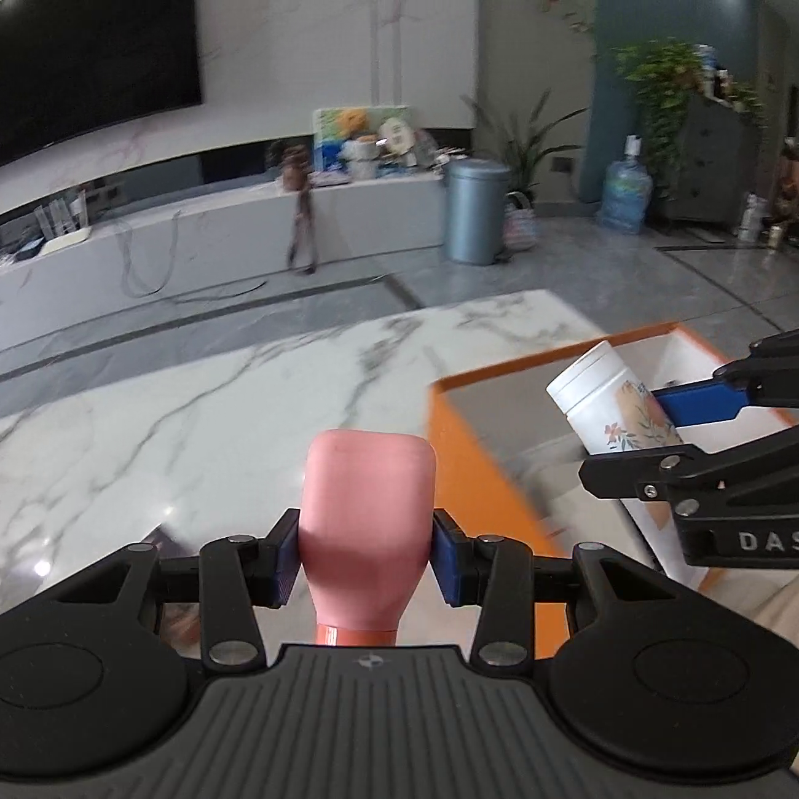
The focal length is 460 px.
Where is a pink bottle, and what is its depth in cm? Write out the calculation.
Position in the image: (368, 511)
Edges: (298, 535), (430, 542)
Size in pixels = sqrt((430 - 298)**2 + (542 - 535)**2) = 132 px
Real size ~ 3.9 cm
Depth = focal length * real size / size in pixels = 460 * 3.9 / 132 = 13.6 cm
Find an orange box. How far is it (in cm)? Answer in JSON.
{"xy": [491, 486], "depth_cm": 27.4}
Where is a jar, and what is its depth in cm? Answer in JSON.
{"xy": [611, 400], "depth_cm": 16.0}
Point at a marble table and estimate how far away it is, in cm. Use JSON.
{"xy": [184, 431], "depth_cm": 45.3}
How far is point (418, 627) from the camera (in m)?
0.30
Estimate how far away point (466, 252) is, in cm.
172.0
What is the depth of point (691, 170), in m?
1.98
